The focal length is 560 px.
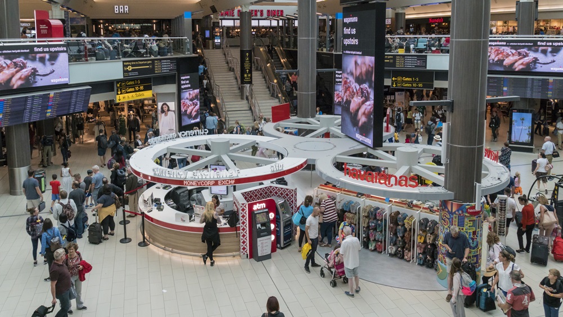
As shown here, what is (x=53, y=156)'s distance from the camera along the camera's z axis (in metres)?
21.2

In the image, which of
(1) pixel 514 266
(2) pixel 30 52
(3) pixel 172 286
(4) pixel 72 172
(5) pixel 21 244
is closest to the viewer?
(1) pixel 514 266

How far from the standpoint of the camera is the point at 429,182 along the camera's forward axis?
581 inches

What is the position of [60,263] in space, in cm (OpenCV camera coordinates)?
(-322, 153, 819)

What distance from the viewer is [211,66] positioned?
2958 cm

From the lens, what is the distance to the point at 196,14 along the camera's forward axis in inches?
1335

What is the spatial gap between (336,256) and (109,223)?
18.1 feet

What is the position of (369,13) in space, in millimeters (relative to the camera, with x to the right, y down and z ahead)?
(2112, -3503, 13547)

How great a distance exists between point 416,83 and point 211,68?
1134 centimetres

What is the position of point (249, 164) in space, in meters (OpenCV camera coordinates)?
(-1.11, 0.22, 19.62)

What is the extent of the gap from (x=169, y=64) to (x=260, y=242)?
1240cm

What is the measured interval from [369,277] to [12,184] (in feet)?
36.5

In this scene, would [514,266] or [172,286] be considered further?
[172,286]

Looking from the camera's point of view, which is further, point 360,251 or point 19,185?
point 19,185

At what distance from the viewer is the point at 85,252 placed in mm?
11805

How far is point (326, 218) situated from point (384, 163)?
8.39 feet

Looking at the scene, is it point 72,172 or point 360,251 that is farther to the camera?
point 72,172

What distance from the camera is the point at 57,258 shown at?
8078 millimetres

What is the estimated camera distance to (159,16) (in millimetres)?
30844

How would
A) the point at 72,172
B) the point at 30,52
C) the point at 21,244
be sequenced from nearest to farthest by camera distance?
1. the point at 21,244
2. the point at 30,52
3. the point at 72,172

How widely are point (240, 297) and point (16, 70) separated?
30.5 feet

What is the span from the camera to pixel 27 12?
91.7ft

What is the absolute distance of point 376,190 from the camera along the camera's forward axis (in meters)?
10.7
